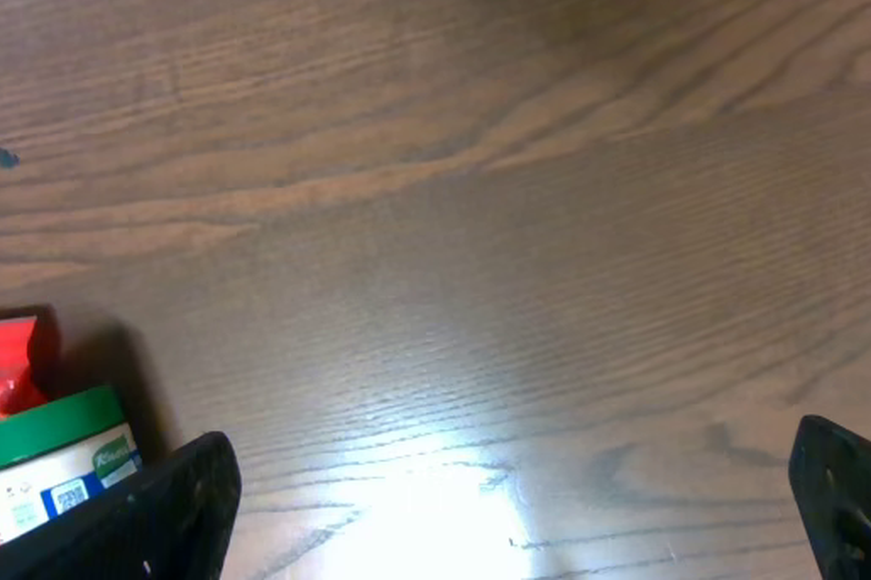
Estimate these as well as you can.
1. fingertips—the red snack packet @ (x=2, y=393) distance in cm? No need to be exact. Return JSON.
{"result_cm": 35}
